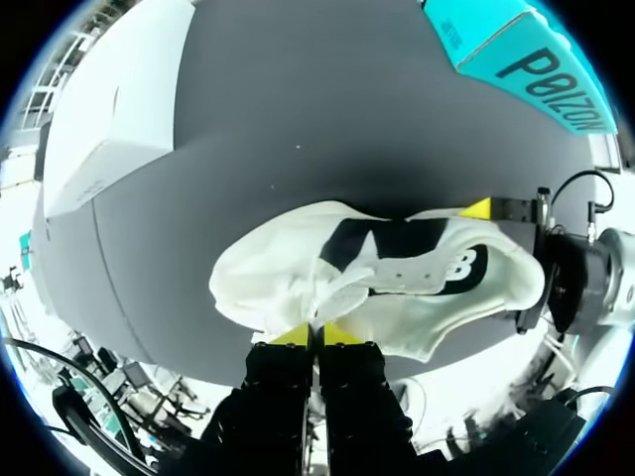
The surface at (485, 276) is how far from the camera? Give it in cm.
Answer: 15.6 centimeters.
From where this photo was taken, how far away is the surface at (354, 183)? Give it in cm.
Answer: 18.8 centimeters.
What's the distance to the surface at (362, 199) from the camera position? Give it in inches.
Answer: 7.5 inches.
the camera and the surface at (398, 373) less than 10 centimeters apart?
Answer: No.
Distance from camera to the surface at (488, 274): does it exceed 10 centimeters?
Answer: Yes.
